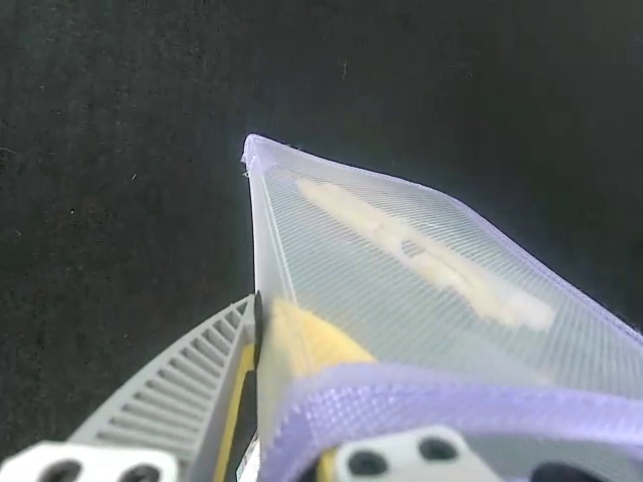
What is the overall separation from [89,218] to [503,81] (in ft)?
0.86

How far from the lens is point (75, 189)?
25.4 cm

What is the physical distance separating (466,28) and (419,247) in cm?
15.0

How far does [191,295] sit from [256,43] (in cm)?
15.2

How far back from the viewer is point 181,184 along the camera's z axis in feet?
0.86

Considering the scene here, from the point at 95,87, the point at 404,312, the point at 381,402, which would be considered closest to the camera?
the point at 381,402

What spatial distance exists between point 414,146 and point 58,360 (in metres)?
0.24

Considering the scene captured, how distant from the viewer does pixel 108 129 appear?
0.844 feet

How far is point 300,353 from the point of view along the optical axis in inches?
4.19

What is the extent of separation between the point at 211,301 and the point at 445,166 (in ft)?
0.54

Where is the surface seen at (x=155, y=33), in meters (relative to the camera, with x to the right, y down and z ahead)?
(-0.089, -0.115, 0.262)

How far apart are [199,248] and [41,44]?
142mm

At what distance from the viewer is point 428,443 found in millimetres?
75

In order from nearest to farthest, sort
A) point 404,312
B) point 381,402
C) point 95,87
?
point 381,402 → point 404,312 → point 95,87

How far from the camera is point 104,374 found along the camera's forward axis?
25.5cm

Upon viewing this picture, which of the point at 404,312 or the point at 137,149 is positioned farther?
the point at 137,149

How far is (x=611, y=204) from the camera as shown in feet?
0.98

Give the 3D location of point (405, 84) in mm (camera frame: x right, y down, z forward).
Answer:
(58, -92, 281)

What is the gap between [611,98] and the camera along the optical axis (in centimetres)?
30.1

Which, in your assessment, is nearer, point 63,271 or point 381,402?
point 381,402

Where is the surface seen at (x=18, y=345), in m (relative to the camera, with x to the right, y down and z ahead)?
(-0.159, 0.060, 0.249)

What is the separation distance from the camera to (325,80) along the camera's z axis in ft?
0.90
